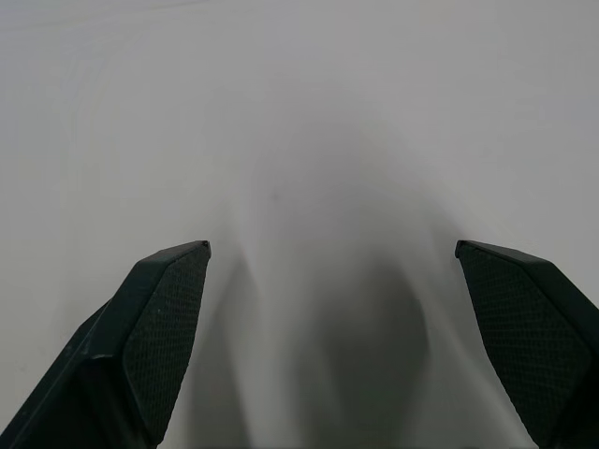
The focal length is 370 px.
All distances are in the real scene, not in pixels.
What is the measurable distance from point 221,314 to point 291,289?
0.023 m

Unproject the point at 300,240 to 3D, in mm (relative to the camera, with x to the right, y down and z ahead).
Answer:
(1, 5, 126)

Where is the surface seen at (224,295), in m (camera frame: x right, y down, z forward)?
(-0.024, 0.022, 0.118)

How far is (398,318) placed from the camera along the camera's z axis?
0.355ft

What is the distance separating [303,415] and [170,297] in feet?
0.164

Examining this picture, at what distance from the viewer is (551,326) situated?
0.209ft

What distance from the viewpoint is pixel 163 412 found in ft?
0.227

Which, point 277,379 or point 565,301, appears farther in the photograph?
point 277,379

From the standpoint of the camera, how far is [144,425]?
6.2cm

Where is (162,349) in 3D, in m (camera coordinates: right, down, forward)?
(-0.026, 0.023, 0.069)

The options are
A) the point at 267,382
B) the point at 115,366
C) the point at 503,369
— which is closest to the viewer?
the point at 115,366

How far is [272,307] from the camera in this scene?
0.114m

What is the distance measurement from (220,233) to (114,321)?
0.071 m

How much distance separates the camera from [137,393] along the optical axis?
6.0cm

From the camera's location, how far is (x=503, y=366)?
0.078 metres

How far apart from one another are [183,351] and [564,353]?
0.072m

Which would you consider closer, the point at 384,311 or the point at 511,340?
the point at 511,340

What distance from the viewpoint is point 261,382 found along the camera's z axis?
101 mm

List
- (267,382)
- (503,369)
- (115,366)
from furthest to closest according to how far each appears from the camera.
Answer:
1. (267,382)
2. (503,369)
3. (115,366)

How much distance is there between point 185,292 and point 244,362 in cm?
3.4

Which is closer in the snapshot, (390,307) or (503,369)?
(503,369)

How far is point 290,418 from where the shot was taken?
9.6 cm
